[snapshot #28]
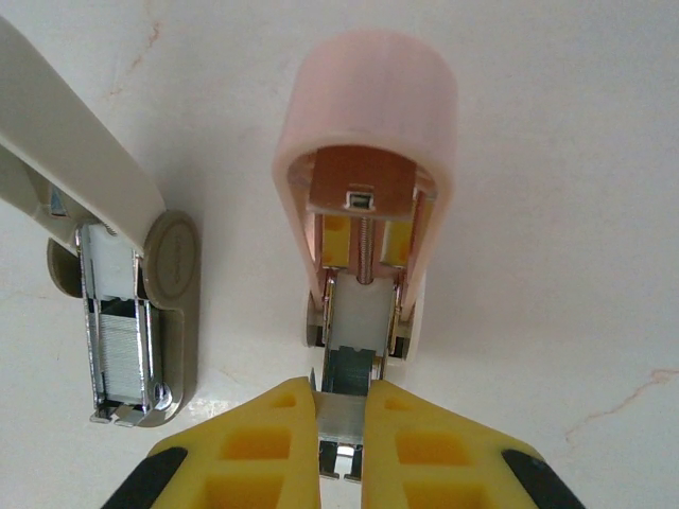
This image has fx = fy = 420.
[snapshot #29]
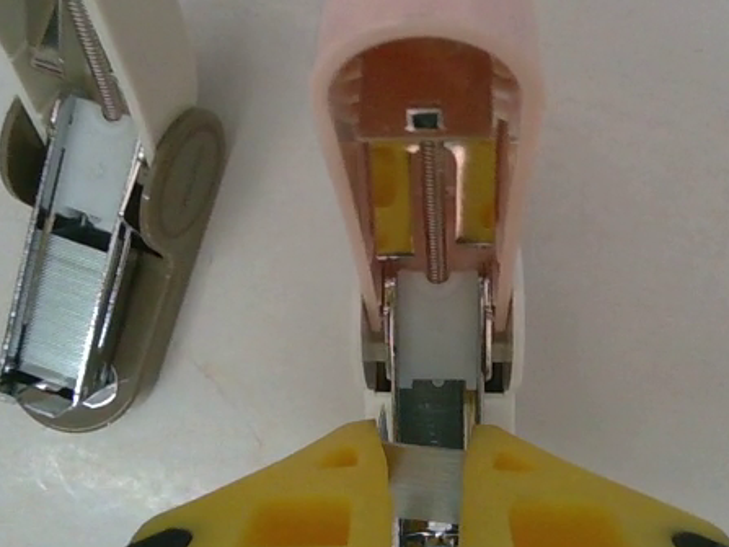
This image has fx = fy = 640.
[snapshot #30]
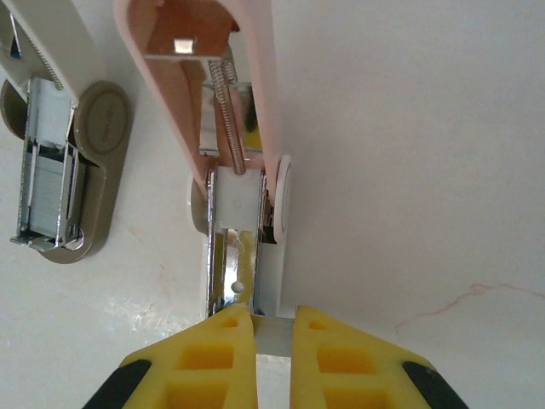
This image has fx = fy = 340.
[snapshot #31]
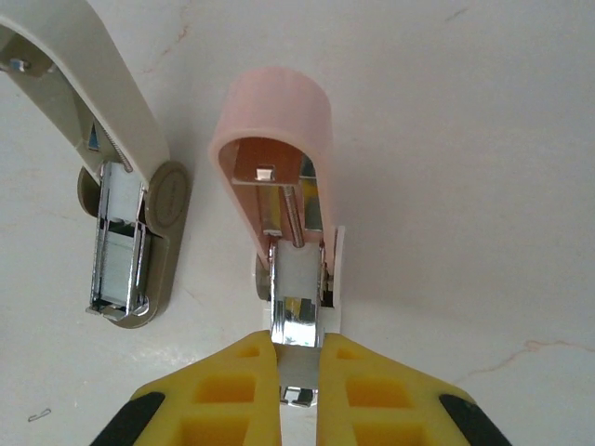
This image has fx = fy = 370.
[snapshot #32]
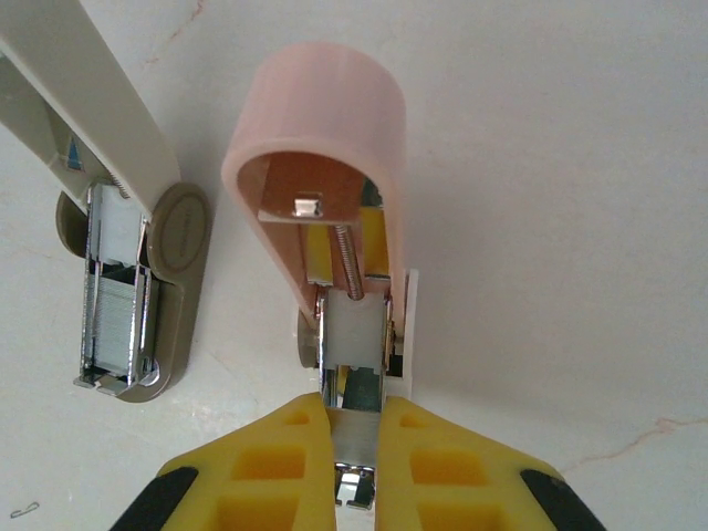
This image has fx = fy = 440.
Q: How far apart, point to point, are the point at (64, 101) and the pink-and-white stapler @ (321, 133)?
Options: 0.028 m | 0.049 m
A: 0.049 m
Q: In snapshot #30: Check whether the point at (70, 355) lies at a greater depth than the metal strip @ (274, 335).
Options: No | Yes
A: Yes
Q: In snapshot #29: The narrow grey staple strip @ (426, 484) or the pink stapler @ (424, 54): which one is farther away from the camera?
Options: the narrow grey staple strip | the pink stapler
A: the narrow grey staple strip
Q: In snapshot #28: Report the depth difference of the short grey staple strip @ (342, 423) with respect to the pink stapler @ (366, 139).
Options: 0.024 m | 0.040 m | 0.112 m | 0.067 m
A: 0.040 m
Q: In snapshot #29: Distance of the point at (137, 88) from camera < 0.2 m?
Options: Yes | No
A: Yes
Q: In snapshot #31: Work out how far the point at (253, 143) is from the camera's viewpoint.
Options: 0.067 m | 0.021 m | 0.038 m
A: 0.067 m
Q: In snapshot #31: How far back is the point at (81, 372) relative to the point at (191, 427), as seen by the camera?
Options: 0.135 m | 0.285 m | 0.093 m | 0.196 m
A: 0.093 m
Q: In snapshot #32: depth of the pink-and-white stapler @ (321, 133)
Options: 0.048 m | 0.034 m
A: 0.048 m
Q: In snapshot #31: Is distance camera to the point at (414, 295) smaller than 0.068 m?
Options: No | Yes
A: No
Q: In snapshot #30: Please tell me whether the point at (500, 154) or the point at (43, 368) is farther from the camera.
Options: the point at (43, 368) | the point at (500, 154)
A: the point at (43, 368)
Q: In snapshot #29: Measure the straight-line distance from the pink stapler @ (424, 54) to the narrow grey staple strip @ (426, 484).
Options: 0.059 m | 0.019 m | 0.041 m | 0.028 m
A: 0.059 m
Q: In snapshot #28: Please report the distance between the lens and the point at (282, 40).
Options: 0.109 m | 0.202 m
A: 0.109 m
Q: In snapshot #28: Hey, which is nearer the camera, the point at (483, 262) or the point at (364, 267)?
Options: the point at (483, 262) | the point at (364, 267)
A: the point at (364, 267)
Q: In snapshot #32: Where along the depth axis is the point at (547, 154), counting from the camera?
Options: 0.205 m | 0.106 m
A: 0.106 m
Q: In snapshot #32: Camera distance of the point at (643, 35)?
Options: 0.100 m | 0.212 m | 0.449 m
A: 0.100 m
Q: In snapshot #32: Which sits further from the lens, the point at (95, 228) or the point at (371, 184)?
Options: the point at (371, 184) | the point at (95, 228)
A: the point at (95, 228)
